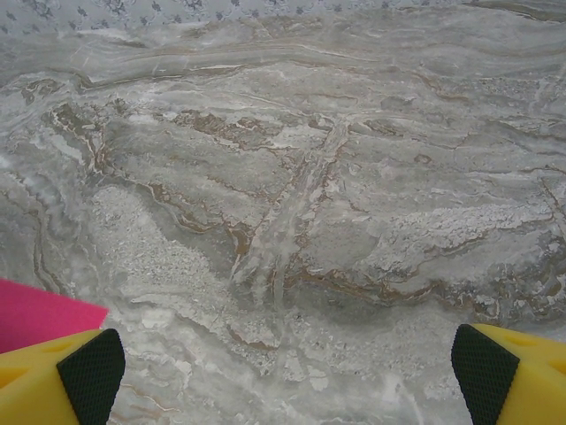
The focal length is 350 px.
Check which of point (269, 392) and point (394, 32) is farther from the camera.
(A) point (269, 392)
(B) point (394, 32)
(B) point (394, 32)
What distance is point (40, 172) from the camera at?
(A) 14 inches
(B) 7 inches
(A) 14 inches
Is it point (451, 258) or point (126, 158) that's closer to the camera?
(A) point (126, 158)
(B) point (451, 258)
(B) point (451, 258)
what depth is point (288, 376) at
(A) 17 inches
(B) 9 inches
(B) 9 inches
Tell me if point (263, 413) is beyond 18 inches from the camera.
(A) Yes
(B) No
(B) No
